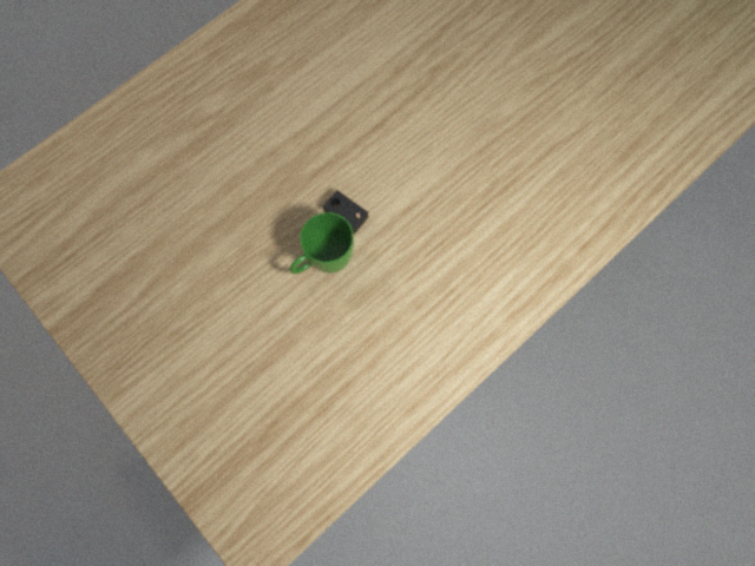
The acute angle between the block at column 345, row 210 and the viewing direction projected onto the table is 52 deg.
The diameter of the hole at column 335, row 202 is 2 centimetres.
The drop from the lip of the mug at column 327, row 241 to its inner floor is 8 centimetres.
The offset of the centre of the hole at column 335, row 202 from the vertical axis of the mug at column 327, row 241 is 9 centimetres.
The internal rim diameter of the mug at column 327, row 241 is 8 centimetres.
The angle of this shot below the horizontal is 74 deg.
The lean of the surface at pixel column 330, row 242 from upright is 90 deg.
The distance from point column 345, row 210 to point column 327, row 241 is 6 centimetres.
